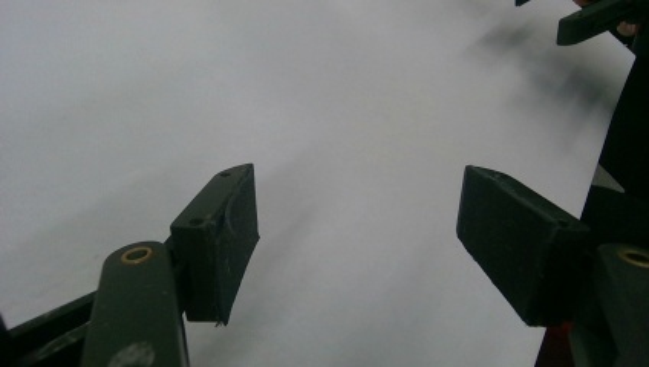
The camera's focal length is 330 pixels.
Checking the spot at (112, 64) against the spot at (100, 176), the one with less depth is the spot at (100, 176).
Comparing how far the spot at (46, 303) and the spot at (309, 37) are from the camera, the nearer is the spot at (46, 303).
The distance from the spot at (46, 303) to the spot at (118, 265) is 81 millimetres.
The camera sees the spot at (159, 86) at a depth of 171 millimetres.
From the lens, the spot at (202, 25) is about 200 millimetres away.
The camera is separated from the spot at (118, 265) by 66 millimetres.
